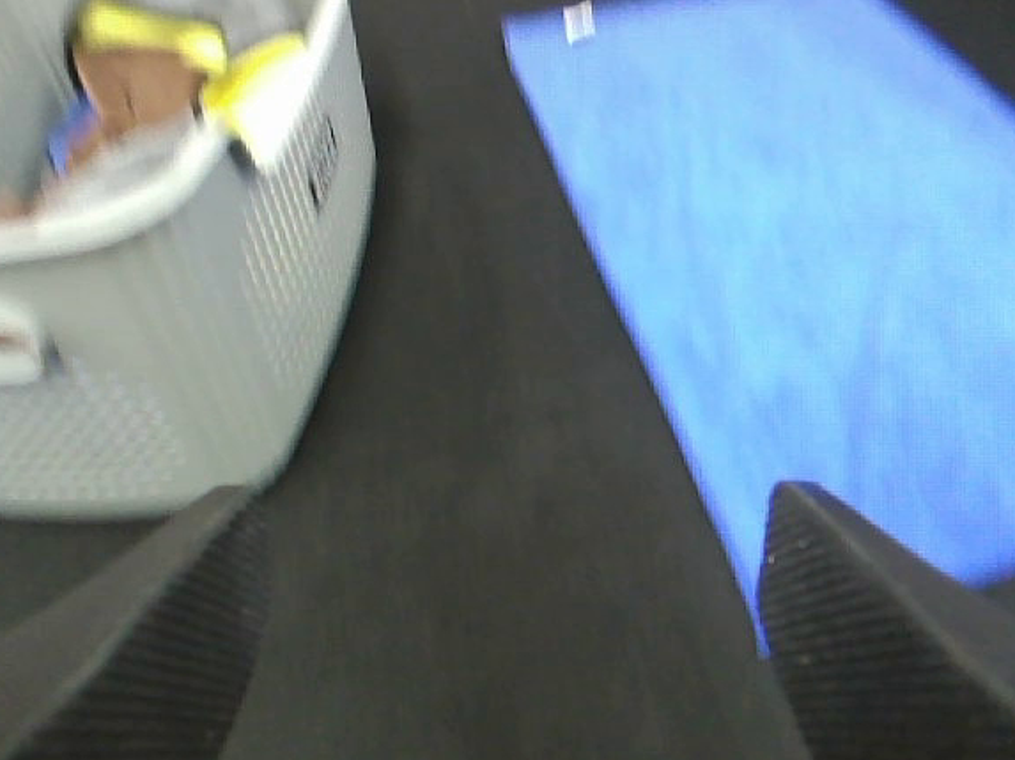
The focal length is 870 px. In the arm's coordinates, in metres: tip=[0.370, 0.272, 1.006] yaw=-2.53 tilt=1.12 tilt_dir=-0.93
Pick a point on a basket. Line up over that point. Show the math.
Basket: pixel (144, 337)
Going straight down, the gripper lands: below the image
Error right in the image ≈ -0.158 m
Error up in the image ≈ 0.183 m
Image right, in the arm's axes = (cos(yaw), sin(yaw)) = (cos(-2.53), sin(-2.53)) = (-0.819, -0.574)
Image up, in the arm's axes = (-sin(yaw), cos(yaw)) = (0.574, -0.819)
Move = error right × image right + error up × image up = -0.158 × (-0.819, -0.574) + 0.183 × (0.574, -0.819) = (0.234, -0.059) m
New position = tip + move = (0.370, 0.272) + (0.234, -0.059) = (0.604, 0.213) m
Distance to move = √(0.234² + (-0.059)²) = 0.241 m
Already lined up (within 0.02 m)? 0.241 ≥ 0.02, so no
